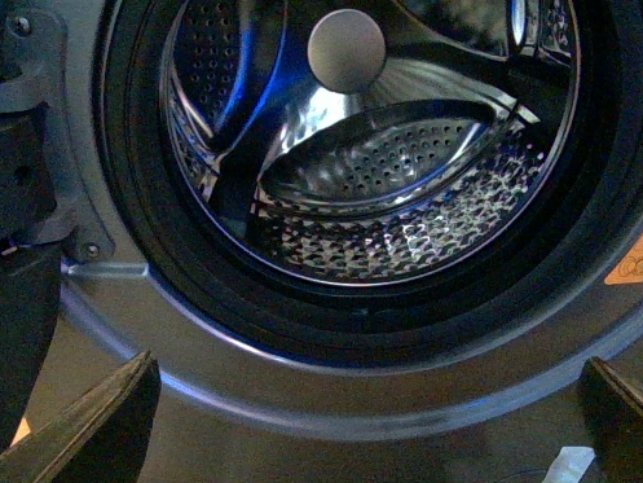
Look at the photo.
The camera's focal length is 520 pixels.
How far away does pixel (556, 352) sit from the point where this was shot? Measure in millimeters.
approx. 430 millimeters

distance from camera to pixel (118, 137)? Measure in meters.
approx. 0.327 meters

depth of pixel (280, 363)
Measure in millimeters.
approx. 423 millimeters

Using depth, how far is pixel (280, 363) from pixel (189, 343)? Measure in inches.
approx. 3.0 inches

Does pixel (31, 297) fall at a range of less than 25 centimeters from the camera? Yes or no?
no

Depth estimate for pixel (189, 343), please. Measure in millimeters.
approx. 411 millimeters

